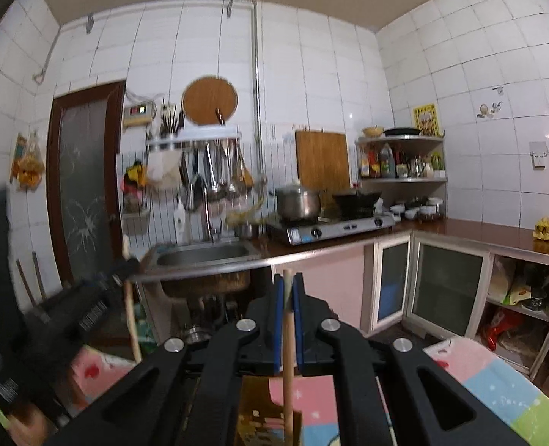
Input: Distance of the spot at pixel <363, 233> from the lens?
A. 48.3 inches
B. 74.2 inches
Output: A
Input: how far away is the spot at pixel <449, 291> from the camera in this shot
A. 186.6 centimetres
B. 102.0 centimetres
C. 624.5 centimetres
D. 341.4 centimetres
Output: B
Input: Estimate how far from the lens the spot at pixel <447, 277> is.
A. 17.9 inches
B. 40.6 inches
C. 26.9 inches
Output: B
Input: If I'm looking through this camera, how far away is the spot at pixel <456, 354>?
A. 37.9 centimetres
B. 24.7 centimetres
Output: B
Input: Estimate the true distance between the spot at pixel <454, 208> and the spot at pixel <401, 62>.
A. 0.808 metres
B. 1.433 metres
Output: B
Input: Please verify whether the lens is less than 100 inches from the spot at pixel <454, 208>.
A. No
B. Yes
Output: B
